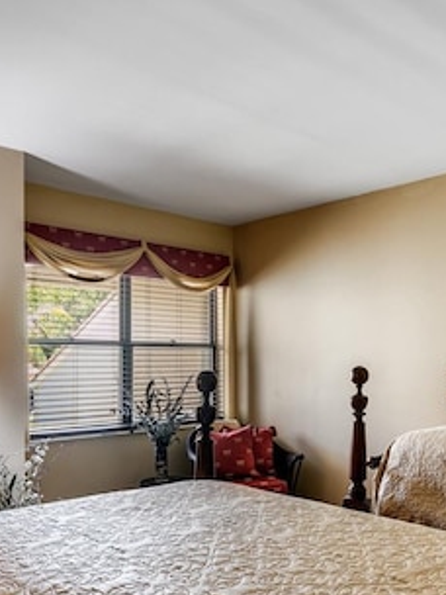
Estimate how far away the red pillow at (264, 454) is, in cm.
443.4
